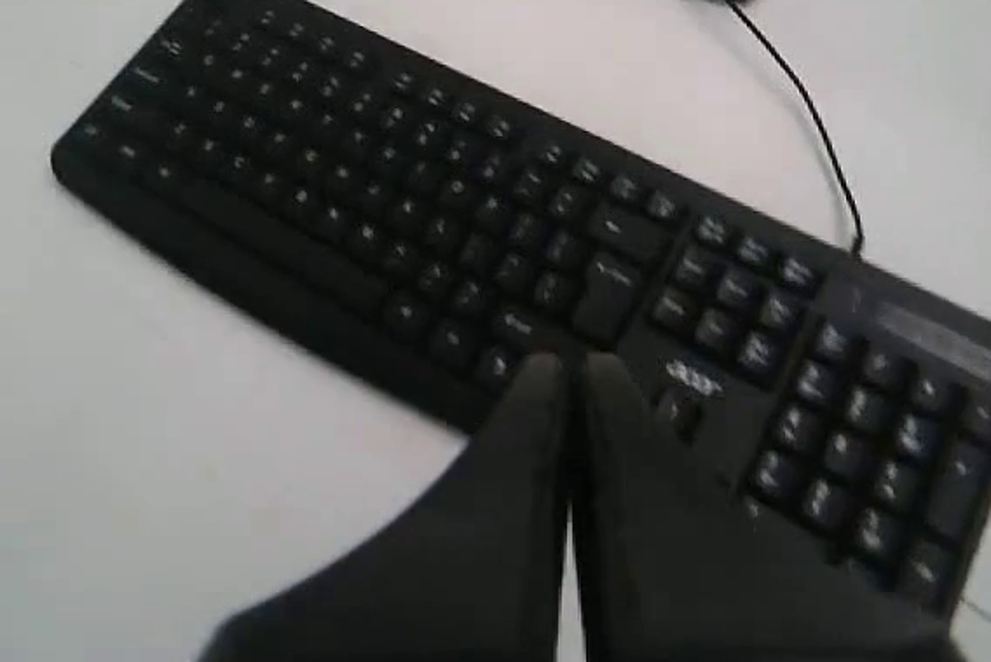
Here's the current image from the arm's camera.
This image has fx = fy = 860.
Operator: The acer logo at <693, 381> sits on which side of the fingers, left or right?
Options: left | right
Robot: right
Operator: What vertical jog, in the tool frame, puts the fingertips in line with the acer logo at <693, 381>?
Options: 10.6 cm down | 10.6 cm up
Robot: 10.6 cm down
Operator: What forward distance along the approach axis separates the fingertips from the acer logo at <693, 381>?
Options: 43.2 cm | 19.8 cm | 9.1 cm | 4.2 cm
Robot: 19.8 cm
